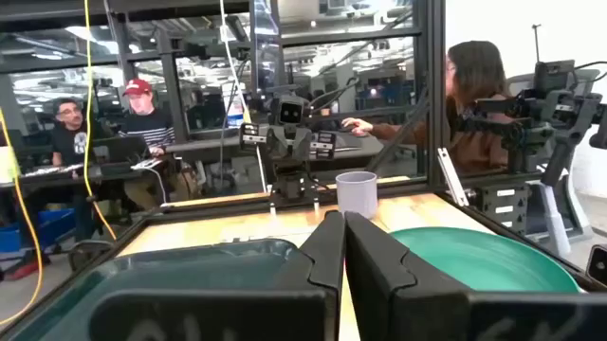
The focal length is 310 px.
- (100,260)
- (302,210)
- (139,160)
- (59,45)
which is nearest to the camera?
(100,260)

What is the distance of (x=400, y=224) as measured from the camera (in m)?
0.627

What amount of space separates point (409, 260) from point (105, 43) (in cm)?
433.5

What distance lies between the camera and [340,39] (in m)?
3.790

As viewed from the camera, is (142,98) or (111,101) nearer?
(142,98)

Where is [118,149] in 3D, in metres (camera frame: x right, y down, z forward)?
(-1.295, -0.171, 2.097)

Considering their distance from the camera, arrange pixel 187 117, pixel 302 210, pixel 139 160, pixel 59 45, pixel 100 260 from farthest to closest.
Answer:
pixel 59 45 → pixel 139 160 → pixel 187 117 → pixel 302 210 → pixel 100 260

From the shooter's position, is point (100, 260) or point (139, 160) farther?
point (139, 160)

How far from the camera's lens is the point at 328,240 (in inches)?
3.16

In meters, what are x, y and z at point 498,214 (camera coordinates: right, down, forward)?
(0.506, 0.107, 0.802)

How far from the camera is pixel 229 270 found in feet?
1.677

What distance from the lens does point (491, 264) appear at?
1.437 ft

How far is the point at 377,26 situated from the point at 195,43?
3.166m

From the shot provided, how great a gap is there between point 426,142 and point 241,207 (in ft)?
1.628

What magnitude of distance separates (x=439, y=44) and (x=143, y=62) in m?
3.650

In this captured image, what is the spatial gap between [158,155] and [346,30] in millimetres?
2779

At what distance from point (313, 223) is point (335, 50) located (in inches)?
140.48

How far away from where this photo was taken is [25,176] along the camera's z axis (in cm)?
191.6

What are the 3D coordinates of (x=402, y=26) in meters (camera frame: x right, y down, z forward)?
(1.203, -1.852, 3.814)

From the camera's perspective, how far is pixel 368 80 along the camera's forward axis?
3.916 meters

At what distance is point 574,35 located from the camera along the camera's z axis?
2327 mm

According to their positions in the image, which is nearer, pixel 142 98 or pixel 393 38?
pixel 142 98

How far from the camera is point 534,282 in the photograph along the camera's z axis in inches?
15.06
